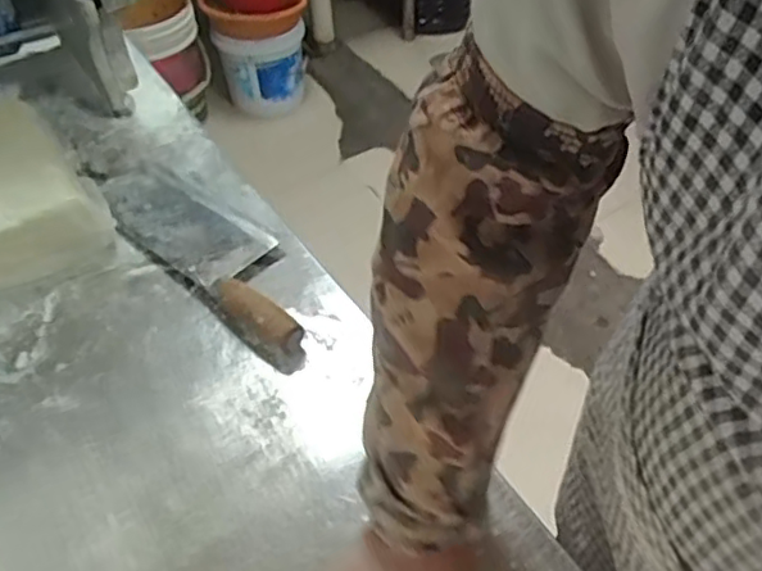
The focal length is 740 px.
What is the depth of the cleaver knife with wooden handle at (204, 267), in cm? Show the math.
Endpoints: (101, 181), (304, 362)
Real span ≈ 26.6 cm
Span in pixels = √((304 - 101)² + (362 - 181)²) = 272 px
Distance = focal length × real span / span in pixels = 740 × 26.6 / 272 = 72.4 cm
